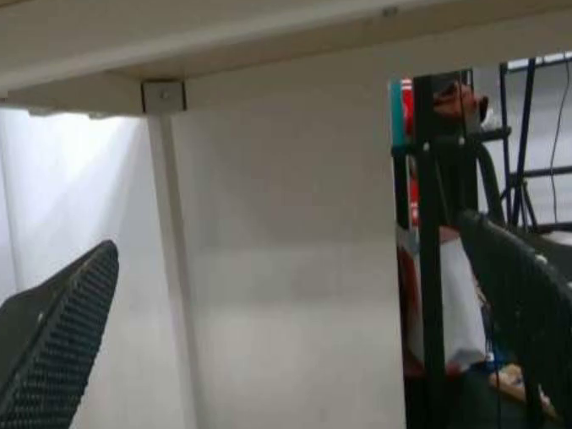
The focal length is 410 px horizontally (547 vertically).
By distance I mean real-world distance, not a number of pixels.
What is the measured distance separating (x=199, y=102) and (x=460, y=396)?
83.1 centimetres

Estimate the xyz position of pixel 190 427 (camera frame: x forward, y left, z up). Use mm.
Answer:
(846, 200, -333)

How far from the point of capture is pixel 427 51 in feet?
2.198

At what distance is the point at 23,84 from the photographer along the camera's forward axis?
0.309 metres

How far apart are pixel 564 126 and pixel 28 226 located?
9.554 feet

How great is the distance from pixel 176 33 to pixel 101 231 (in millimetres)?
736

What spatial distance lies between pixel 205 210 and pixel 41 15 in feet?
1.954

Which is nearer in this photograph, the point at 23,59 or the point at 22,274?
the point at 23,59

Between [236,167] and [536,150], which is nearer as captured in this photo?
[236,167]

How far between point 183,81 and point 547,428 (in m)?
0.941

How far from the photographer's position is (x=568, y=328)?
83 millimetres

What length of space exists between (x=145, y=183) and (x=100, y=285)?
0.841m

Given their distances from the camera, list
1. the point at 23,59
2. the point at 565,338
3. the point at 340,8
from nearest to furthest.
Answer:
the point at 565,338 → the point at 340,8 → the point at 23,59

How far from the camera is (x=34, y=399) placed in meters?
0.073

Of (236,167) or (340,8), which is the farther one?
(236,167)

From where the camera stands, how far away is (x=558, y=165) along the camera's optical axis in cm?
268.2

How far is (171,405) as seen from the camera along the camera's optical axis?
3.117 ft

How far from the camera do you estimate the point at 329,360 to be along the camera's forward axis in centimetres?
88.4

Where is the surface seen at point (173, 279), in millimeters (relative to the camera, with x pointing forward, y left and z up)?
(802, 224, -96)

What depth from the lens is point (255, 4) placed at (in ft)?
0.884

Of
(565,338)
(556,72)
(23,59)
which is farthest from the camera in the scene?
(556,72)

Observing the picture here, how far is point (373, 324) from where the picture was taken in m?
0.865

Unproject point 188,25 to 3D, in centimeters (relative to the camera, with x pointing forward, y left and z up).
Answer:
(27.8, 6.7, 9.8)
